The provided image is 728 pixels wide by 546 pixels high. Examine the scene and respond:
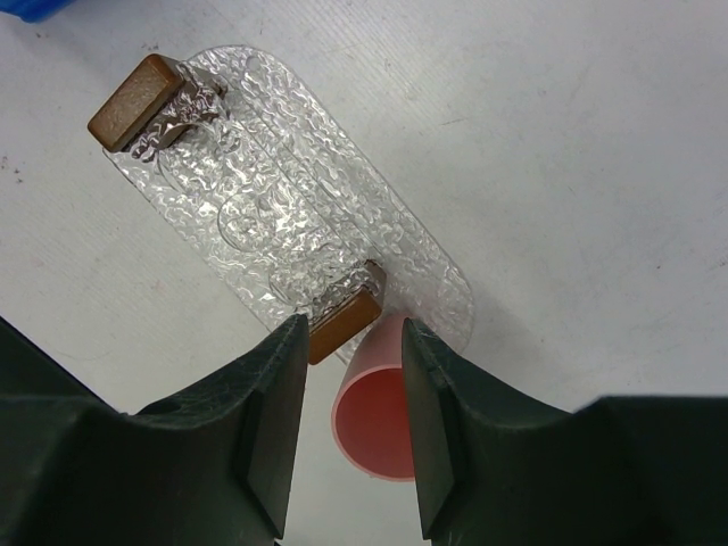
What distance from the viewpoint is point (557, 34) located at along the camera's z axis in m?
0.286

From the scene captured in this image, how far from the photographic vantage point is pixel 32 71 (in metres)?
0.320

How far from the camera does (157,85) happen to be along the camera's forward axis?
0.776 feet

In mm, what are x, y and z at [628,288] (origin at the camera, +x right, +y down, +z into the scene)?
(198, 13, 330)

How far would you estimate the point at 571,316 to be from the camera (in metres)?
0.340

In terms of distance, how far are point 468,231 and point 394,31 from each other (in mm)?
145

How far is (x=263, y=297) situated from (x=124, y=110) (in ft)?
0.424

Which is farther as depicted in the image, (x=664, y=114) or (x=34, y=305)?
(x=34, y=305)

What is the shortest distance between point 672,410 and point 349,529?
1.488 ft

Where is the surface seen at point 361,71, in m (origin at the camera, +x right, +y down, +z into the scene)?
(0.000, -0.136, 0.302)

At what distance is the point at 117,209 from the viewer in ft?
1.133

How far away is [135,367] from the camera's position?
0.387 meters

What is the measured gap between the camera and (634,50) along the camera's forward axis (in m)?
0.285

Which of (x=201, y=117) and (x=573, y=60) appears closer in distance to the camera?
(x=201, y=117)

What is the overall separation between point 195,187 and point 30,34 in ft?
0.509

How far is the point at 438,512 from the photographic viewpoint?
8.3 centimetres
